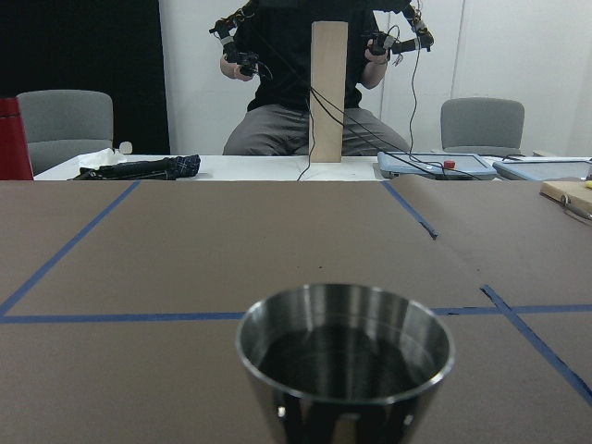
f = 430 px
more distant: point x=112, y=380 or point x=12, y=117 = point x=12, y=117
more distant: point x=40, y=105 or point x=542, y=55 = point x=542, y=55
more distant: point x=294, y=158 or point x=129, y=384 = point x=294, y=158
measured depth of point x=520, y=175 (mm) = 1103
Distance (point x=112, y=380, point x=542, y=55) (mm) = 3003
